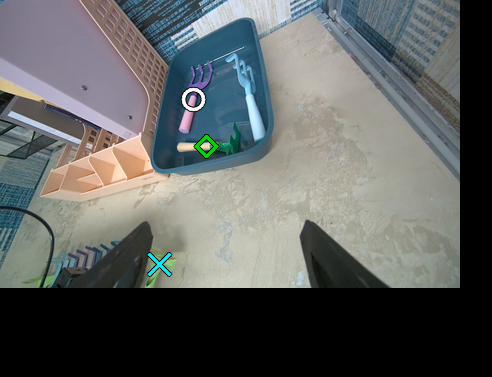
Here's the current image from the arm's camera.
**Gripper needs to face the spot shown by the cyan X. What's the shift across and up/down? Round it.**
left: 11 centimeters, down: 19 centimeters

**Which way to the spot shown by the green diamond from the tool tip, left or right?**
left

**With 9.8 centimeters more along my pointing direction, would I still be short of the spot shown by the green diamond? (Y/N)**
Y

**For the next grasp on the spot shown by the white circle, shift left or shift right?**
left

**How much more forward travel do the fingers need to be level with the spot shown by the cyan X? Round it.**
9 centimeters

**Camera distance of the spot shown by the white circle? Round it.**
43 centimeters

